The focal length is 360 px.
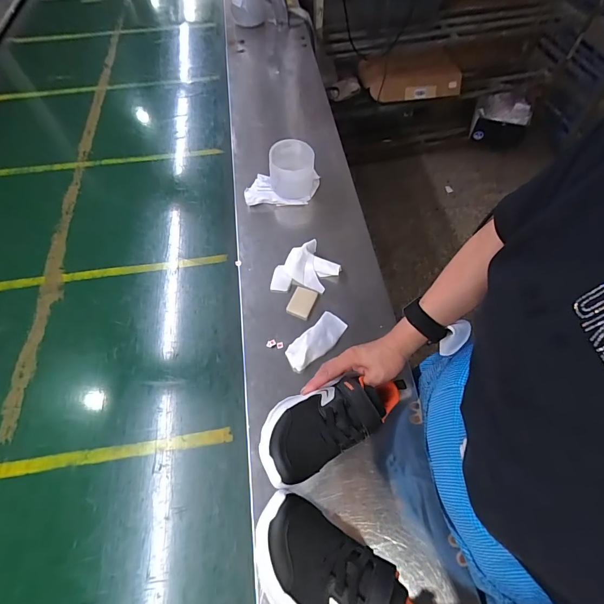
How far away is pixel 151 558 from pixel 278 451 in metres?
0.266

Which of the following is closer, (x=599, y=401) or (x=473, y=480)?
(x=599, y=401)

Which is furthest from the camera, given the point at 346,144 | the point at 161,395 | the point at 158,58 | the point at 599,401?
the point at 346,144

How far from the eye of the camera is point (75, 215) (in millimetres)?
783

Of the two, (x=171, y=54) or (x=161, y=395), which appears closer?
(x=161, y=395)

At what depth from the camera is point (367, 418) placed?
422 millimetres

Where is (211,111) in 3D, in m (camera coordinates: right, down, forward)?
(-0.250, -0.525, 0.991)

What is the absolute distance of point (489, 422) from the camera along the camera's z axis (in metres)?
0.279

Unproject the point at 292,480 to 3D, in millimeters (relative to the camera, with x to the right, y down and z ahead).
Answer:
(-10, 190, 381)

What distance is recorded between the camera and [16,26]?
121.6cm

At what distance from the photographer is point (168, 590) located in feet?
1.495

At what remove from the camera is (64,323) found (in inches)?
25.81

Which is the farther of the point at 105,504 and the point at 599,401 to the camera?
the point at 105,504

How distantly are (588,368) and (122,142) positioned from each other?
103.8 centimetres

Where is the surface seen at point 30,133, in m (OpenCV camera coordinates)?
(-0.890, -0.553, 1.178)

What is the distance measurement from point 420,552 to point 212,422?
33.7 centimetres

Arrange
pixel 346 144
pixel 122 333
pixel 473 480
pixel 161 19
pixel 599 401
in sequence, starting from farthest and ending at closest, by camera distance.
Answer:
pixel 346 144
pixel 161 19
pixel 122 333
pixel 473 480
pixel 599 401

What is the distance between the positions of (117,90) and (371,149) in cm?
116.1

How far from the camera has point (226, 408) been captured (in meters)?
0.577

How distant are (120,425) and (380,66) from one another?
1549 mm

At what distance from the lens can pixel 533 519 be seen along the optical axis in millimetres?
227

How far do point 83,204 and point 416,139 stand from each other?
1.643 m

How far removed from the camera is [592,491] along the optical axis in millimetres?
195
